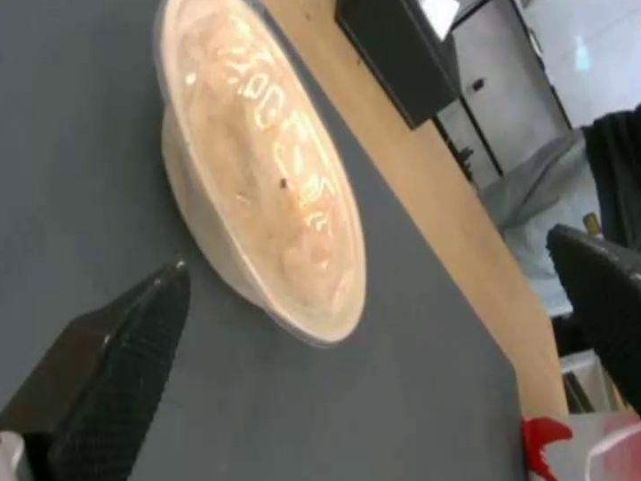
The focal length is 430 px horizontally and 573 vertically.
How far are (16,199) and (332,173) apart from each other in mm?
216

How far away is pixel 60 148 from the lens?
255mm

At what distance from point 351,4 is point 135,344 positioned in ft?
1.823

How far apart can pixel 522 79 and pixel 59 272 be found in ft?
9.783

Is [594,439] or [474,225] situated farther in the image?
[474,225]

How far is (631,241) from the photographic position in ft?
3.667

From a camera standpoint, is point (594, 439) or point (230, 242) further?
point (594, 439)

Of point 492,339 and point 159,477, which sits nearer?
point 159,477

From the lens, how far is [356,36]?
60.6 cm

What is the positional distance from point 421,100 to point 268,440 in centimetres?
48.1

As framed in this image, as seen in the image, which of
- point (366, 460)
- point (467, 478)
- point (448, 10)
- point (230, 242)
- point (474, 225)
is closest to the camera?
point (230, 242)

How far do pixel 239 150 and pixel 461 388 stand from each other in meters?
0.406

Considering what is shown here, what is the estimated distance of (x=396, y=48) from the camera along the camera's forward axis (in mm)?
611

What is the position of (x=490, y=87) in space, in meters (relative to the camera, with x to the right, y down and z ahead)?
(1.126, -0.756, 2.812)

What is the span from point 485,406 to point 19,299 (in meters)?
0.580

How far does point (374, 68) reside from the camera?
2.090ft

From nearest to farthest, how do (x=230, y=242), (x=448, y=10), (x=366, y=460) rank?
(x=230, y=242)
(x=366, y=460)
(x=448, y=10)

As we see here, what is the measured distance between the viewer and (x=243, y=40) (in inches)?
12.74

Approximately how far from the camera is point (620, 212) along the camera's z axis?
3.682ft

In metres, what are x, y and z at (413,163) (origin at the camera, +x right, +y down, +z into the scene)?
(0.148, -0.091, 0.677)

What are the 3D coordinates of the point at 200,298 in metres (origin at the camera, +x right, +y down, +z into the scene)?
(-0.082, 0.030, 0.301)

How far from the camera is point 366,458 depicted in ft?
1.277

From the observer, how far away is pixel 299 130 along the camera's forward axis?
0.352 metres
